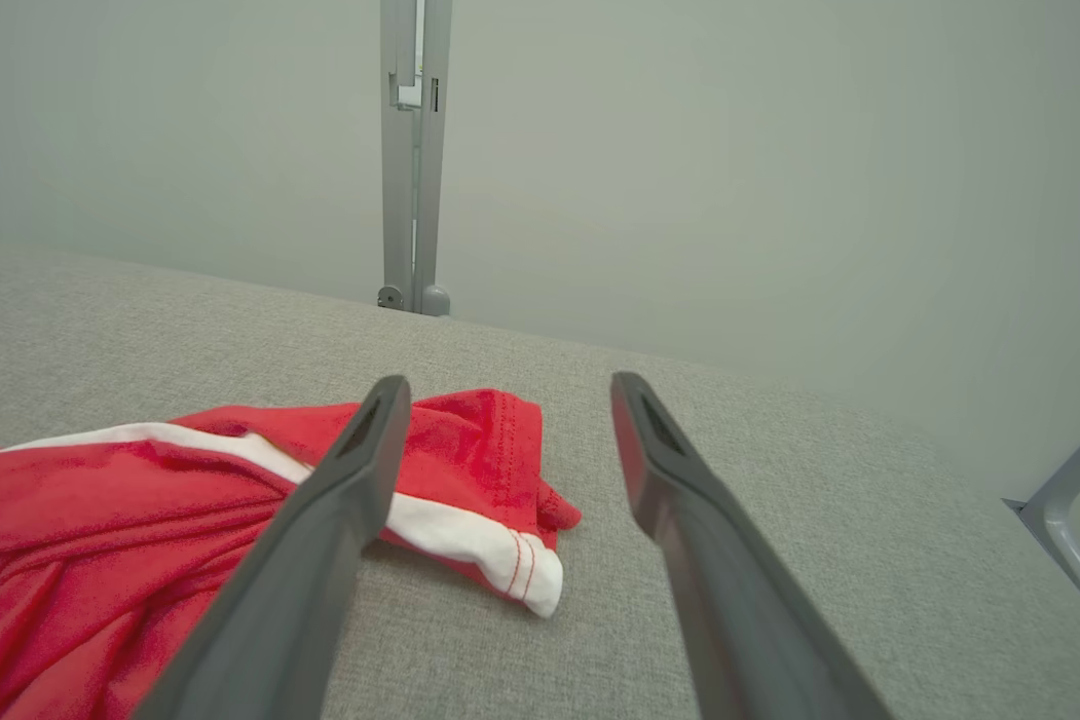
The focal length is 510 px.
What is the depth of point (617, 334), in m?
0.72
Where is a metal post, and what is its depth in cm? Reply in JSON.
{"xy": [414, 146], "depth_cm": 62.9}
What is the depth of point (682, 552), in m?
0.07
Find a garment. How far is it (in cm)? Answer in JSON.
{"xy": [91, 524], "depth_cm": 15.8}
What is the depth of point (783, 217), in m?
0.60
